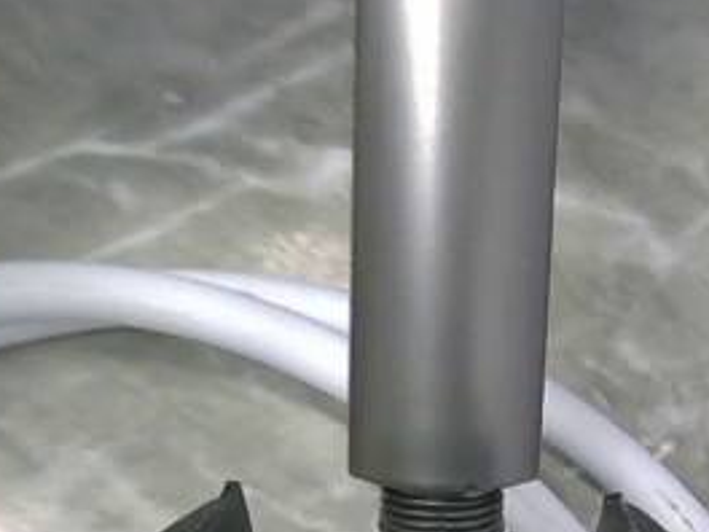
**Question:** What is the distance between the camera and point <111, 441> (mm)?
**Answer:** about 269 mm

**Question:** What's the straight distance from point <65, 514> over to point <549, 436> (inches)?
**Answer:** about 4.8 in

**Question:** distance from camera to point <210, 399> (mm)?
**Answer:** about 271 mm

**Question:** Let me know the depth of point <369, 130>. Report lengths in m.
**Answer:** about 0.158 m

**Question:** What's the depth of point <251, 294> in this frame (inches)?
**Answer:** about 10.1 in

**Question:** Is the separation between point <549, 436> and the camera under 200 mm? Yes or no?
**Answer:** no

